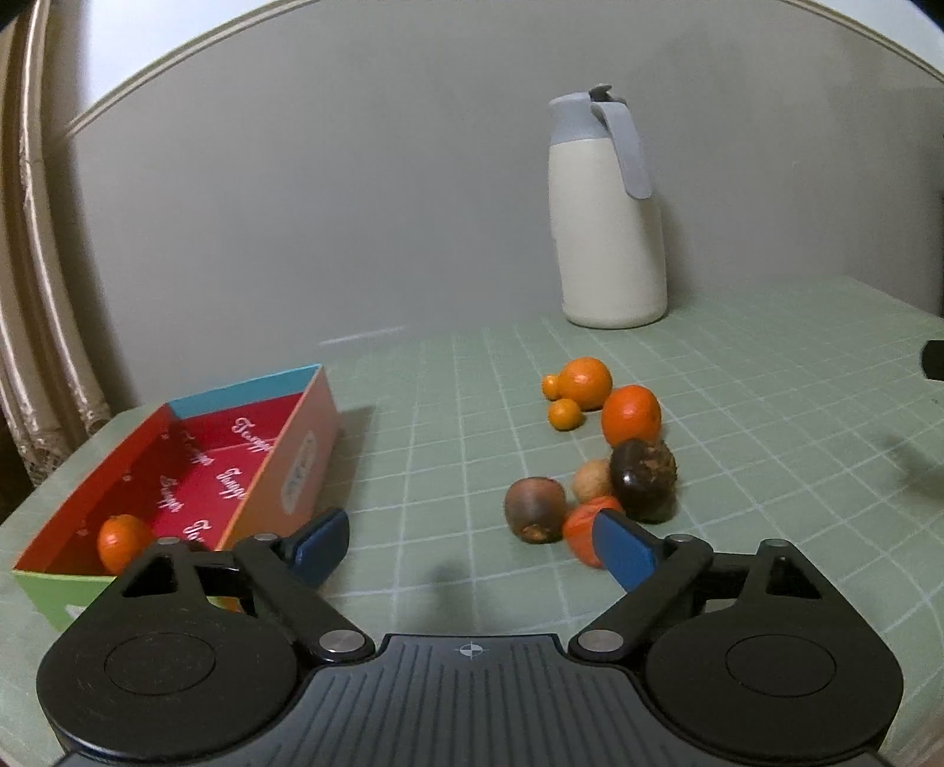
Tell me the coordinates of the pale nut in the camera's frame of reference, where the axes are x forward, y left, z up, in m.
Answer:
(0.208, -0.059, -0.036)
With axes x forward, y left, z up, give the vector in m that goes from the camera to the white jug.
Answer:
(0.406, -0.138, 0.200)
